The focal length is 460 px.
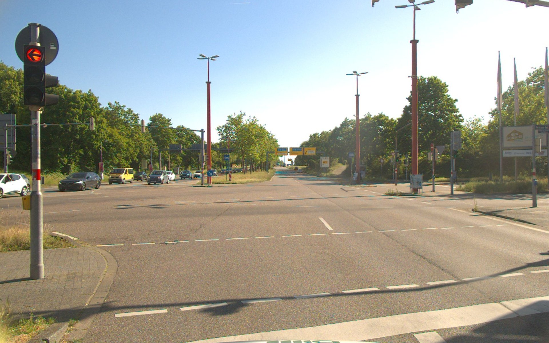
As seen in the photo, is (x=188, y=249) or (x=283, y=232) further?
(x=283, y=232)

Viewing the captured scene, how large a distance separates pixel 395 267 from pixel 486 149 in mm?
69864

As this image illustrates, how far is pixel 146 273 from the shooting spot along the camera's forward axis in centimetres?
711

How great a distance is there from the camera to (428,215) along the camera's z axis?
16250mm

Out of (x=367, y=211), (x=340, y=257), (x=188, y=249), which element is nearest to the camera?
(x=340, y=257)

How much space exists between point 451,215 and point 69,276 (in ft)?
42.7

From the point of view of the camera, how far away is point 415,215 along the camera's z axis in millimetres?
16236

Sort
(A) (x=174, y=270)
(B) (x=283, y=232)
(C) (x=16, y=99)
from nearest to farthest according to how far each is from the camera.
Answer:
(A) (x=174, y=270) → (B) (x=283, y=232) → (C) (x=16, y=99)

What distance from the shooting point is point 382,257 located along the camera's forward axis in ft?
27.9

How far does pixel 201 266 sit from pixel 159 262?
0.90 meters

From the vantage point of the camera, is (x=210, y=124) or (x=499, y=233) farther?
(x=210, y=124)

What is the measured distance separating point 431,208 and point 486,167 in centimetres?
5365

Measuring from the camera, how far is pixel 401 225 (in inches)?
530

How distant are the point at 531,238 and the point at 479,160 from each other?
60.6m

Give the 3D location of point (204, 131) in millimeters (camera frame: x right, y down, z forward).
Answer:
(-7467, -3549, 46527)

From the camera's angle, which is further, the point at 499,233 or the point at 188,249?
the point at 499,233

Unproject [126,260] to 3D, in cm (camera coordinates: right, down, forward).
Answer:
(-269, 154, 812)

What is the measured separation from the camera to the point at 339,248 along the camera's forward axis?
31.1 ft

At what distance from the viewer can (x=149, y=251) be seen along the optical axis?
8945mm

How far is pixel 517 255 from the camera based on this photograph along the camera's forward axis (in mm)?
8742

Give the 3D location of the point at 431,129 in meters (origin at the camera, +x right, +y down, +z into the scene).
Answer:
(20.49, -5.11, 62.12)

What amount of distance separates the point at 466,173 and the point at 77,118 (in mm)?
54167

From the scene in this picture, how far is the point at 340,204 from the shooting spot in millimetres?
20830
